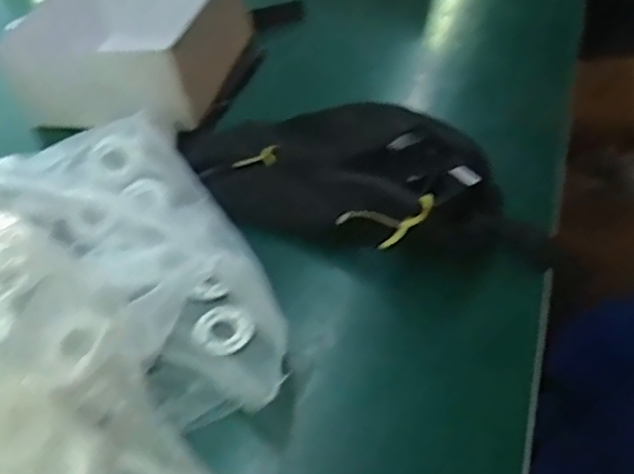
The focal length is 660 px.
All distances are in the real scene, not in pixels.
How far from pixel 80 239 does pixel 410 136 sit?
0.31 meters

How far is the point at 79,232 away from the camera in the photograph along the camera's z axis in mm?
584

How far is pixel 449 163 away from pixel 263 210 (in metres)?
0.17

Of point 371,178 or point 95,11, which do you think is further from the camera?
point 95,11

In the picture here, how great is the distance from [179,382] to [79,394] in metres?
0.08

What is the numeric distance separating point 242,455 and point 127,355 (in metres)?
0.10

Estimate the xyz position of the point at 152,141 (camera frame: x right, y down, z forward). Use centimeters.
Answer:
(-15.0, -8.7, 60.1)

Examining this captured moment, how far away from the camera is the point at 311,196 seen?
1.898 feet

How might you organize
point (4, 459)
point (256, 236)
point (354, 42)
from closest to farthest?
1. point (4, 459)
2. point (256, 236)
3. point (354, 42)

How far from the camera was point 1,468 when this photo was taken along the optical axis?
41.3 cm

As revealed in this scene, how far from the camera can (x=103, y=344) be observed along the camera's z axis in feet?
1.48

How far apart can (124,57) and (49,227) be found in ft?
0.62

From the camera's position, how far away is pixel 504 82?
805 millimetres

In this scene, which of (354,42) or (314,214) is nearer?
(314,214)

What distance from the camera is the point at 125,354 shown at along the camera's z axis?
1.480 ft

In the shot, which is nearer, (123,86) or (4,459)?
(4,459)

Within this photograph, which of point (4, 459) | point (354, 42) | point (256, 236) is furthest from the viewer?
point (354, 42)

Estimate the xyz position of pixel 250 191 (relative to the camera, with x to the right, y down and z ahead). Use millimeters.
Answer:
(-61, -42, 609)

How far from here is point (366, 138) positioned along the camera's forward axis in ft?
2.08

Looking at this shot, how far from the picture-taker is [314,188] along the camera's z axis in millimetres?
579

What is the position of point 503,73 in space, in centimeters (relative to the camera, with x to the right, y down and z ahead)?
(22.6, -19.9, 79.9)

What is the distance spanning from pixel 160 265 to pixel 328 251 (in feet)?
0.47

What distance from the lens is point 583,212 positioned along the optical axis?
133.1 centimetres
